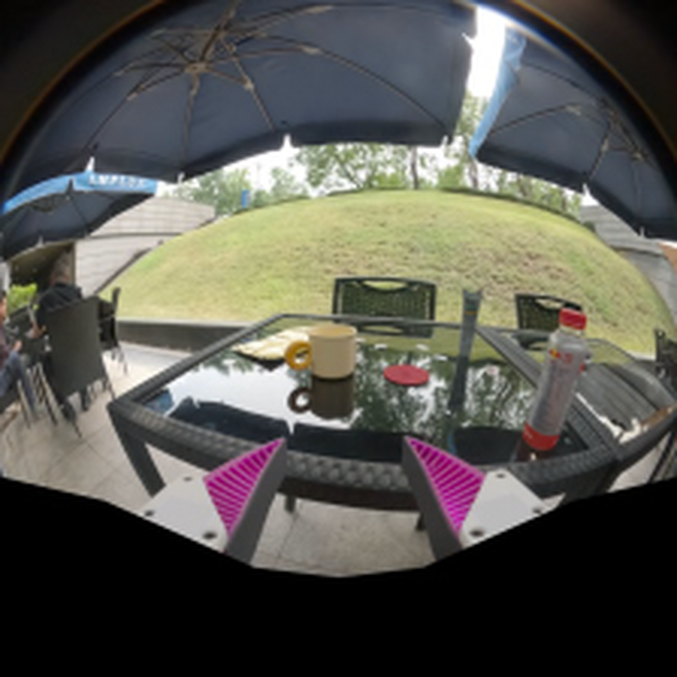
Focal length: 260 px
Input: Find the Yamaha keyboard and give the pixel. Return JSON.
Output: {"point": null}
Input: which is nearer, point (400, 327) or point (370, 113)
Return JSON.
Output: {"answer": "point (400, 327)"}
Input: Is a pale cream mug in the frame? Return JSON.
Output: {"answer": true}
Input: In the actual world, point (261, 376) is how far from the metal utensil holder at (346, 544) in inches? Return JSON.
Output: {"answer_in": null}
